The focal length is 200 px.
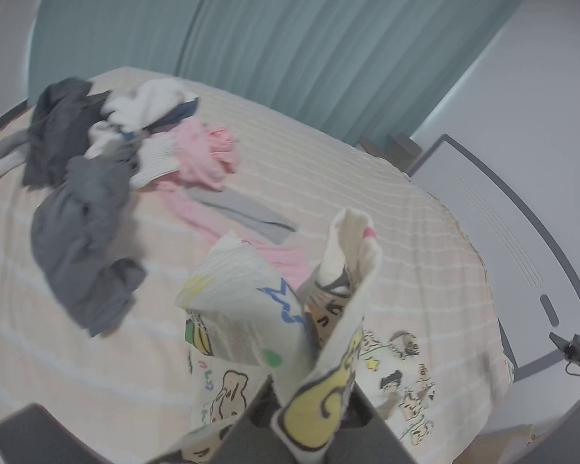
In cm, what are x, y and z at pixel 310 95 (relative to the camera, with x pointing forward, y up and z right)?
(118.6, 91.8, 11.7)

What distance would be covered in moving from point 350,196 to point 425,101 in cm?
137.7

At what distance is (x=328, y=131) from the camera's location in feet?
4.598

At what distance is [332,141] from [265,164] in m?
0.680

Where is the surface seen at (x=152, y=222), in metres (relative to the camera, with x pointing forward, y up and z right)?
(0.287, 0.017, -0.221)

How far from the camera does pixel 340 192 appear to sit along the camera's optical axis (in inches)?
25.17

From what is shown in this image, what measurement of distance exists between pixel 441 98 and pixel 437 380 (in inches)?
74.33

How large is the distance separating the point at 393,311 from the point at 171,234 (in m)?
0.452

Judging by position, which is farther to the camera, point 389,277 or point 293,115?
point 293,115

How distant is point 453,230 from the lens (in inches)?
28.50

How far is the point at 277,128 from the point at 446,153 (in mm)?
1134

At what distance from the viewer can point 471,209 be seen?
844mm

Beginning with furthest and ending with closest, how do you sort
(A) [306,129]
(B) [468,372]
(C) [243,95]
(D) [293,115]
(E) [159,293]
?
(D) [293,115] > (C) [243,95] > (A) [306,129] > (B) [468,372] > (E) [159,293]

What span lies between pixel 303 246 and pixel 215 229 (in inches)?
6.70

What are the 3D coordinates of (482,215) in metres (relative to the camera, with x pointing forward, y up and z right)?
(0.777, 0.111, 1.017)

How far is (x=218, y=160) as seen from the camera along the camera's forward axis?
1.321 ft

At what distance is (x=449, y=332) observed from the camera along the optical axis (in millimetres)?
400

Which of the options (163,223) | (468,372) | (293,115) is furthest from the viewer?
(293,115)

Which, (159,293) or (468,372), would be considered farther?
(468,372)

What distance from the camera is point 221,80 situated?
42.35 inches

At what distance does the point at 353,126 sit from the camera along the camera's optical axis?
1.405 metres

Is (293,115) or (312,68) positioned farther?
(293,115)

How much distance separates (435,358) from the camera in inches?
12.80
